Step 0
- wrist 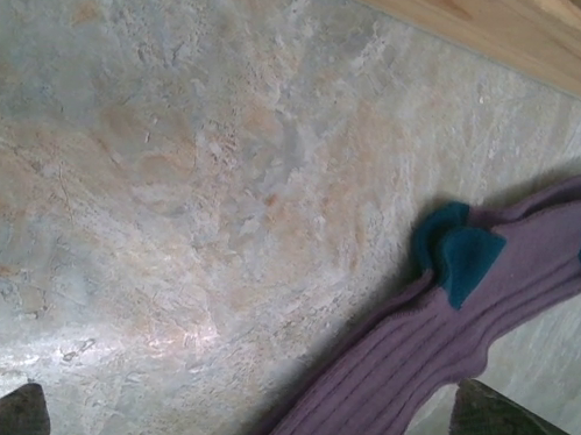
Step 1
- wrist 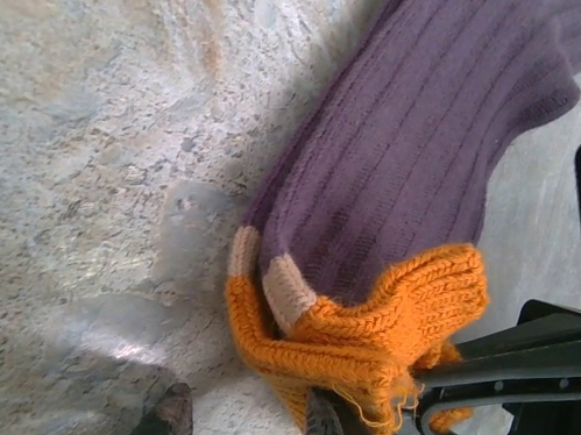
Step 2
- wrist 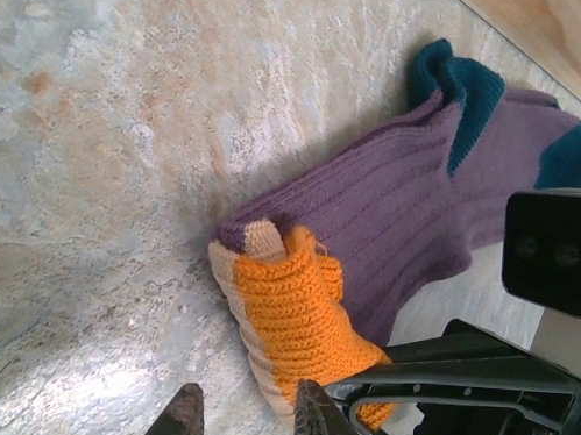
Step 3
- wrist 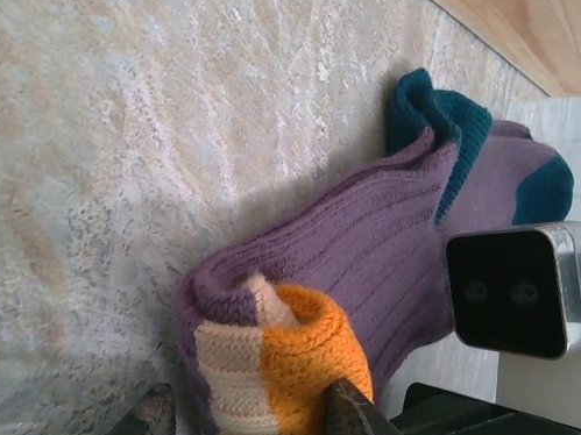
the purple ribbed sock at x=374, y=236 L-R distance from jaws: Right by 3.7 cm
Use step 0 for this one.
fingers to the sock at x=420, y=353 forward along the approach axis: 10.9 cm
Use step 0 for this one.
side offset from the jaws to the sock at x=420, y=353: Right by 8.7 cm
